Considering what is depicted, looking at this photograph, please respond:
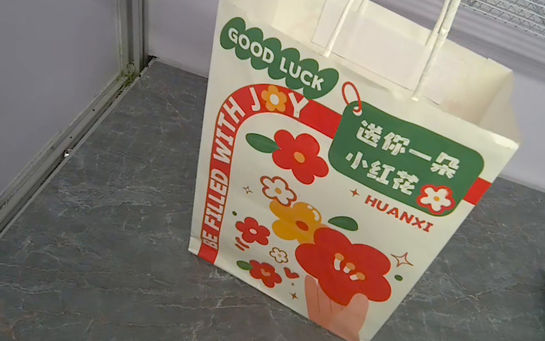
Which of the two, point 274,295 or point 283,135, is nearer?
point 283,135

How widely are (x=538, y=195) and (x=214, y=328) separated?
0.594 m

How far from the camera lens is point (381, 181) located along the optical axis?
0.265m

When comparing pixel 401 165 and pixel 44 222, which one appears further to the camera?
pixel 44 222

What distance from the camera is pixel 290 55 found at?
246 mm

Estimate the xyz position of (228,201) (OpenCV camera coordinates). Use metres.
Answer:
(-0.038, 0.026, 0.366)

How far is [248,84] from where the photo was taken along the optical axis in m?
0.277

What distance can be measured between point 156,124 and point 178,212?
148 mm

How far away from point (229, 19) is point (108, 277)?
10.83 inches

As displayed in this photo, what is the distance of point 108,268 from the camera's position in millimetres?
414

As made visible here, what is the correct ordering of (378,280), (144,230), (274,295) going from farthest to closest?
(144,230) → (274,295) → (378,280)

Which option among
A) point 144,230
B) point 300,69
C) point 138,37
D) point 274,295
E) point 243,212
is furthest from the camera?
point 138,37

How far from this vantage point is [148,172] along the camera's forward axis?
1.654 ft

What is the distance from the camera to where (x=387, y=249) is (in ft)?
0.991

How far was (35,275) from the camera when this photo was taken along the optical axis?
0.396 metres

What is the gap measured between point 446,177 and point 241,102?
0.152 m

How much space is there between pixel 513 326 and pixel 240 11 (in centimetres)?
46.9

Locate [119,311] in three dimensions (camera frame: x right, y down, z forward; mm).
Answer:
(-140, 123, 387)

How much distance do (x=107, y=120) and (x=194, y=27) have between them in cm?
20.3

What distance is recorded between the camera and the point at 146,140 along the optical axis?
538mm

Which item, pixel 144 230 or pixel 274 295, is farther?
pixel 144 230

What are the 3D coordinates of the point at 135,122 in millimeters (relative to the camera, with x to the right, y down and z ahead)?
(-183, -63, 556)

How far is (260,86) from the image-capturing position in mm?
272
